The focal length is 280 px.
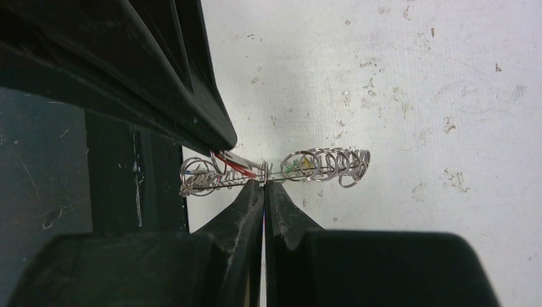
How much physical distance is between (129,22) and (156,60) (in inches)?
0.50

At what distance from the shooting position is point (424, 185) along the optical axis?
1.150ft

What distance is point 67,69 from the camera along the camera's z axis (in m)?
0.072

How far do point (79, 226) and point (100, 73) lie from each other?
0.397 metres

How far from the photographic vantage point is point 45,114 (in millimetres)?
396

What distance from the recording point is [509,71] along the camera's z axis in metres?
0.348

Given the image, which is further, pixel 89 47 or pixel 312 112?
pixel 312 112

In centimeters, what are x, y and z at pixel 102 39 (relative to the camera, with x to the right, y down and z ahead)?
(-4.1, -2.8, 6.7)

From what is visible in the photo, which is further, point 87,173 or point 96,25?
point 87,173

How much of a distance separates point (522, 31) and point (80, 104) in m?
0.484

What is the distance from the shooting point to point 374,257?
3.2 centimetres

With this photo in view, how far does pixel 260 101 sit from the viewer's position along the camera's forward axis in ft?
1.222

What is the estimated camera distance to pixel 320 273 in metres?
0.033

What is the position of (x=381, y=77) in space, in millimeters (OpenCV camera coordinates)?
(147, -98, 361)

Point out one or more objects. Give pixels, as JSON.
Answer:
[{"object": "keyring", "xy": [320, 165]}]

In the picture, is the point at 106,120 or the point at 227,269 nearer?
the point at 227,269

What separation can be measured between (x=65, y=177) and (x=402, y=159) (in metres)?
0.462

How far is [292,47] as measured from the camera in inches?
14.65
